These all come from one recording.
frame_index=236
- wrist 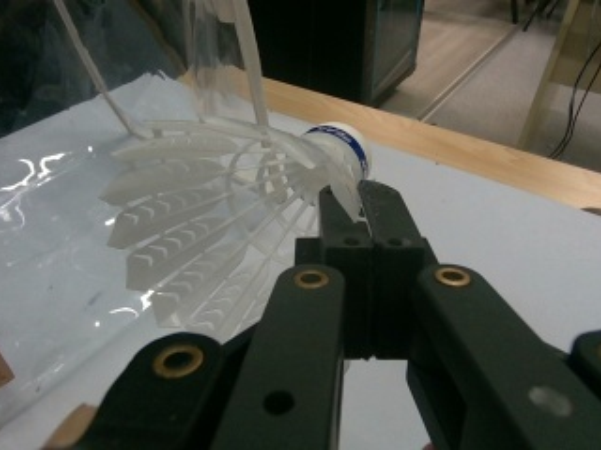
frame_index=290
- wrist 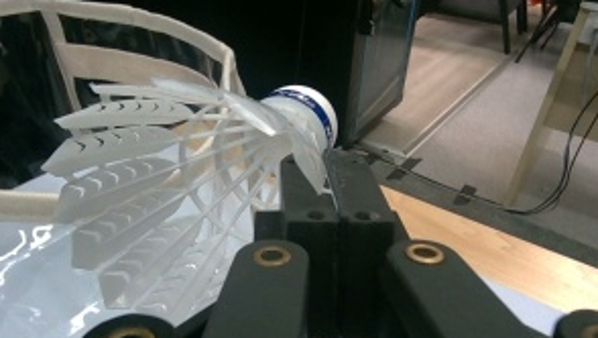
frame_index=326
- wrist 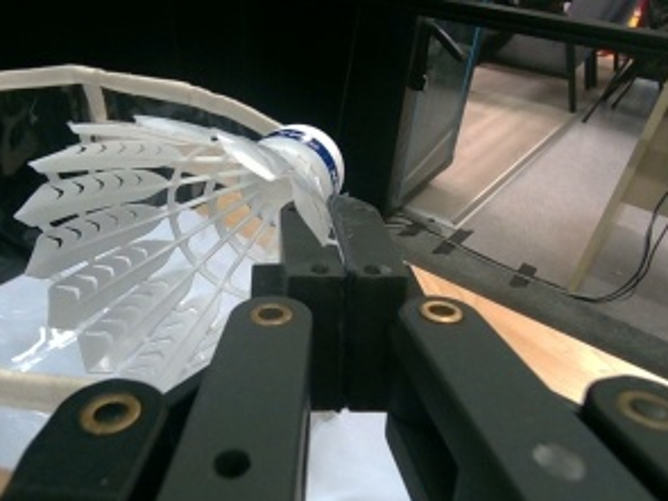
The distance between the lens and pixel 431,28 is 1378 mm.
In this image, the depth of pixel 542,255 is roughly 1771 mm.
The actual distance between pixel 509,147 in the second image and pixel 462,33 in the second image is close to 1680 mm.
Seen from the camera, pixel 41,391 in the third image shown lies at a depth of 109 mm.
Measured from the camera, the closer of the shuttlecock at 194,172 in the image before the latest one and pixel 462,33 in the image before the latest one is the shuttlecock at 194,172 in the image before the latest one.
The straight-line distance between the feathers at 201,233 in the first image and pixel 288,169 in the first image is 42 mm.
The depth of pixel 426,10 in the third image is 1010 mm.
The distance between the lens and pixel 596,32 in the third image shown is 876 mm.
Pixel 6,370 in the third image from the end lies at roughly 216 mm from the camera.
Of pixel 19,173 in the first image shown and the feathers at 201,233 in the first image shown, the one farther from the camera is pixel 19,173 in the first image shown.
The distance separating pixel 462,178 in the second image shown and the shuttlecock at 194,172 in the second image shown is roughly 1748 mm.
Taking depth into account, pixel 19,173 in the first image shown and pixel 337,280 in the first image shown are 421 mm apart.
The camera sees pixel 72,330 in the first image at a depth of 267 mm.
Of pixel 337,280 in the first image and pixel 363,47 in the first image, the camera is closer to pixel 337,280 in the first image.
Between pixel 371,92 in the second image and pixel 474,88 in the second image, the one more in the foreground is pixel 371,92 in the second image.
